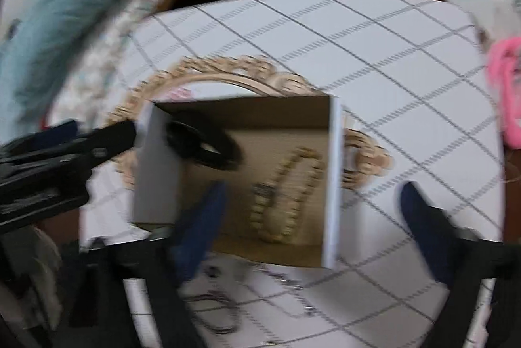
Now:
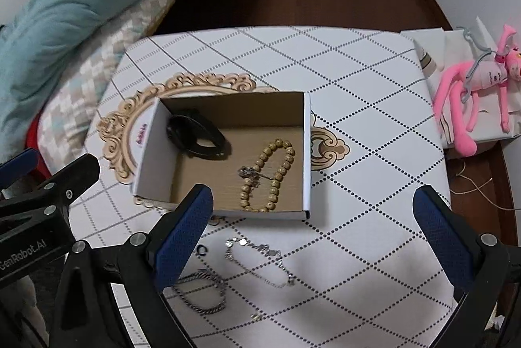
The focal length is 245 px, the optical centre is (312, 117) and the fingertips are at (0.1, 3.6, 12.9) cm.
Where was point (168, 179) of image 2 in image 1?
[172, 191]
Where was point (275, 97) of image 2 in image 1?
[295, 101]
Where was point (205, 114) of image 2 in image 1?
[212, 115]
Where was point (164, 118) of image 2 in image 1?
[162, 123]
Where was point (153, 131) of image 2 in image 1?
[149, 141]
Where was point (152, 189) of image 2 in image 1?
[152, 210]
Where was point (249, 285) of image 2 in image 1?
[263, 312]
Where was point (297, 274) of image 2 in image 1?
[317, 306]
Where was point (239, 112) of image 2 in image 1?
[249, 115]
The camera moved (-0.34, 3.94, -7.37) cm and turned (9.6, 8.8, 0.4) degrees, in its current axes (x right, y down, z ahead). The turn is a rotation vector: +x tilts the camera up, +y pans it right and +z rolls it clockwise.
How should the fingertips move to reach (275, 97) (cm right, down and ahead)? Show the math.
In image 1: (295, 101)
Lens distortion: small
Without the rotation = (295, 101) rotated by (-9.6, -8.8, -0.4) degrees = (256, 143)
Disparity in y = 143 − 97 = 46 px
Pixels from centre = 143 − 117 = 26 px
Depth = (focal length × move down − pixels from centre × move ahead) ÷ disparity = (245 × 3.94 − 26 × (-7.37)) ÷ 46 = (965.3 − (-191.62)) ÷ 46 = 1156.92 ÷ 46 = 25.2 cm
Right of the camera = (x − centre x) × depth ÷ focal length = (275 − 312) × 25.2 ÷ 245 = -3.8 cm
Down from the camera = (y − centre y) × depth ÷ focal length = (97 − 117) × 25.2 ÷ 245 = -2.1 cm
Offset = (right, down, depth) − fingertips = (-3.8, -2.1, 25.2) − (0.1, 3.6, 12.9) = (-3.9, -5.7, 12.3) cm
Between the fingers? no
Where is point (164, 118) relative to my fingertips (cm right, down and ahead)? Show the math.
In image 1: (162, 123)
Lens distortion: large, but it mostly cancels out here
Without the rotation = (162, 123) rotated by (-9.6, -8.8, -0.4) degrees = (101, 169)
Disparity in x = 101 − 164 = -63 px
Pixels from centre = 101 − 312 = -211 px
Depth = (focal length × move right − pixels from centre × move ahead) ÷ disparity = (245 × (-0.34) − (-211) × (-7.37)) ÷ (-63) = (-83.3 − 1555.07) ÷ (-63) = -1638.37 ÷ (-63) = 26.0 cm
Right of the camera ≈ -18.0 cm
Down from the camera ≈ 0.1 cm
Offset = (right, down, depth) − fingertips = (-18.0, 0.1, 26.0) − (0.1, 3.6, 12.9) = (-18.1, -3.5, 13.1) cm
Between the fingers? no
